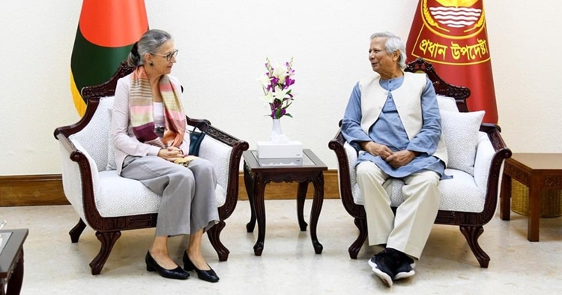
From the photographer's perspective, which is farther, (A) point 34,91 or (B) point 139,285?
(A) point 34,91

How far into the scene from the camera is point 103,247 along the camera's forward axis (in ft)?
11.6

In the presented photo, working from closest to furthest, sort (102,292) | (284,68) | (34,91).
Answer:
(102,292)
(284,68)
(34,91)

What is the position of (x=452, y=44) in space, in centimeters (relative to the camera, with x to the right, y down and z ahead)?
(110, -66, 457)

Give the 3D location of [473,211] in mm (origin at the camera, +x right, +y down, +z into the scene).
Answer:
(991, 328, 3676)

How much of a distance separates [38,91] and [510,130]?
336cm

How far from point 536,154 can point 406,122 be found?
128 centimetres

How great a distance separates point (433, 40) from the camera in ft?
15.1

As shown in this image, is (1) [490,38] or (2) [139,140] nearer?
(2) [139,140]

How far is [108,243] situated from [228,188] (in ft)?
2.18

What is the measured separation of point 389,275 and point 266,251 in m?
0.79

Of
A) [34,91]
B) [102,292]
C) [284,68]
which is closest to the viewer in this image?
[102,292]

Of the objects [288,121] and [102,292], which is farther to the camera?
[288,121]

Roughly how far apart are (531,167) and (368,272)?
4.14 ft

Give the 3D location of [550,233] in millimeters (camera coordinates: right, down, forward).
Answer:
(1636, 523, 4332)

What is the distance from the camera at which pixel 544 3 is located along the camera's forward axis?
5.07m

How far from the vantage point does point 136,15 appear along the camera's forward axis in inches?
173

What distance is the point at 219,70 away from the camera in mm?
4977

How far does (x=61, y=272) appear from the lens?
356 centimetres

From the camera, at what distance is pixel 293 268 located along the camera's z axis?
365 cm

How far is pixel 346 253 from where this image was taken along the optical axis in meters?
3.91

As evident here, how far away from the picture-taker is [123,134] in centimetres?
370

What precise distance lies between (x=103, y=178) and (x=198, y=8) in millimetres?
1691
